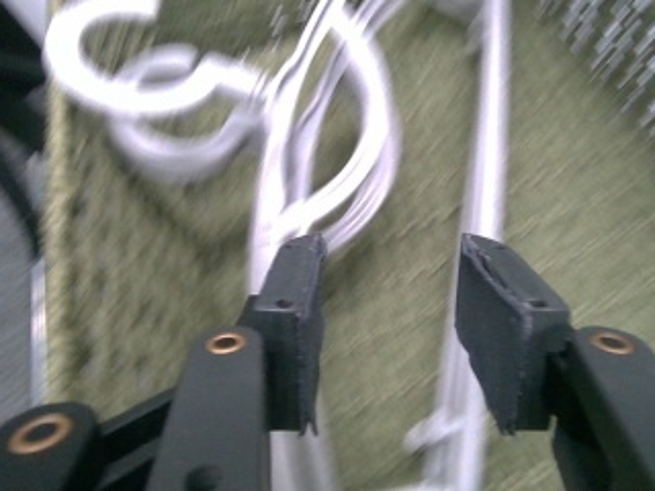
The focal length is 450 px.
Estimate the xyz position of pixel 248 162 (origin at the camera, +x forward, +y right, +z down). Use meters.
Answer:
(0.281, -0.049, -0.052)

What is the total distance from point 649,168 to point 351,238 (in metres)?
0.159

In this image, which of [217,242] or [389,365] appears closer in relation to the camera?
[389,365]

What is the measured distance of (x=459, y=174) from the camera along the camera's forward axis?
245mm

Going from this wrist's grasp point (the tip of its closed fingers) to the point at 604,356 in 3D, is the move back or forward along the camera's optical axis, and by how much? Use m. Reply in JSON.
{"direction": "back", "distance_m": 0.049}

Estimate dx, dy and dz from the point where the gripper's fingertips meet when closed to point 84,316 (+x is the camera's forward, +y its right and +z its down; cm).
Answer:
(2.1, -8.6, 1.4)

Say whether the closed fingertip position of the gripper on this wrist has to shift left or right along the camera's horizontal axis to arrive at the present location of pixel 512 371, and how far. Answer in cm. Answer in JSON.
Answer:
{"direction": "right", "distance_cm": 1.8}

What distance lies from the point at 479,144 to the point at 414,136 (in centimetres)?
4.0

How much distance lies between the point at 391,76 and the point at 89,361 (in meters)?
0.237

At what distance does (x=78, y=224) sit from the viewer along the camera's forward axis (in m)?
0.145

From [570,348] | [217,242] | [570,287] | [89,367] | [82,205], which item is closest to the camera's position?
[570,348]

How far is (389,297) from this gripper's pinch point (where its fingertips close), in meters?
0.113

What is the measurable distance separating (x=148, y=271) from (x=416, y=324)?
0.124 metres

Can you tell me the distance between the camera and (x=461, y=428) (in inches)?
7.33

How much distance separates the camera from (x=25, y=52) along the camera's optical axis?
109.2cm

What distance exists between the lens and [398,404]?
0.201m

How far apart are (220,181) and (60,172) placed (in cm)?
13.4

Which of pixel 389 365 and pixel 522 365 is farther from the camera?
pixel 389 365

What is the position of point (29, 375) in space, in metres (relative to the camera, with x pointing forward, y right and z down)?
(0.941, -0.618, 0.271)

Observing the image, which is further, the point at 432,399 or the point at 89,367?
the point at 432,399

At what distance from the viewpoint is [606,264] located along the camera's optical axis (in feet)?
0.681

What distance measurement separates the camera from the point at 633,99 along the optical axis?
0.750 feet

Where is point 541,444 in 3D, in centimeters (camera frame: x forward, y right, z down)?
(18.1, 9.0, 8.4)

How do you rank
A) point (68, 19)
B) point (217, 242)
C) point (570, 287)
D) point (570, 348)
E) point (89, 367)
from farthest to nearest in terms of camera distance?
point (217, 242) > point (570, 287) > point (68, 19) > point (89, 367) > point (570, 348)

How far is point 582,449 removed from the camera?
64mm

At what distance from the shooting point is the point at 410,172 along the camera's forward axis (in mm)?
252

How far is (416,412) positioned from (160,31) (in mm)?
281
